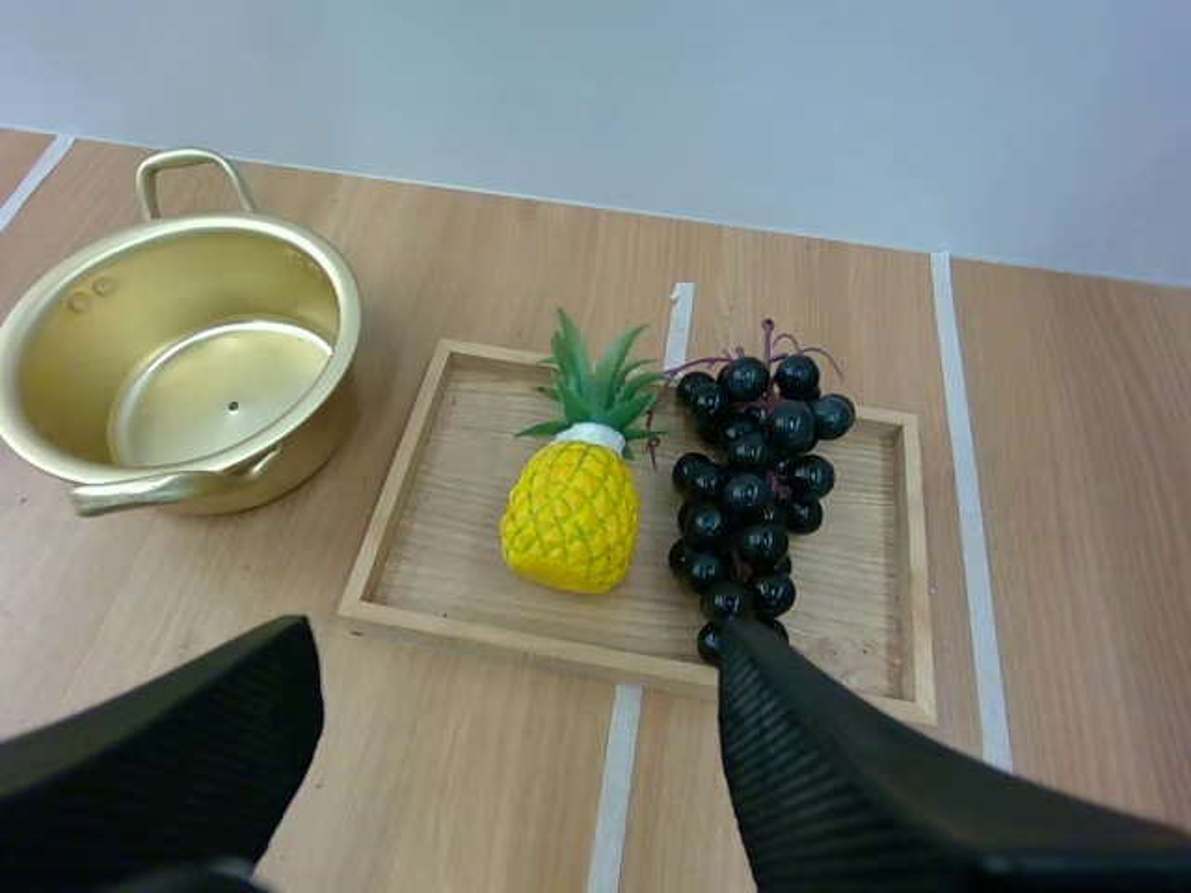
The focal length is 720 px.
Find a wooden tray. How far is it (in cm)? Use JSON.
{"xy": [432, 581], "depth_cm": 34.5}
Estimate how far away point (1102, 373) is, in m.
0.429
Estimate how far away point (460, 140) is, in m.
0.465
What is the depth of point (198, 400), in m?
0.394
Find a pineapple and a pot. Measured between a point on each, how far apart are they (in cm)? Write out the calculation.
Pineapple: pixel (568, 525), depth: about 29.9 cm
Pot: pixel (175, 361), depth: about 40.4 cm
Gap in the image plane: about 24.1 cm
Depth gap = 40.4 - 29.9 = 10.5 cm
Straight-line distance = sqrt(gap in the image plane^2 + depth gap^2) = sqrt(24.1^2 + 10.5^2) = 26.3 cm
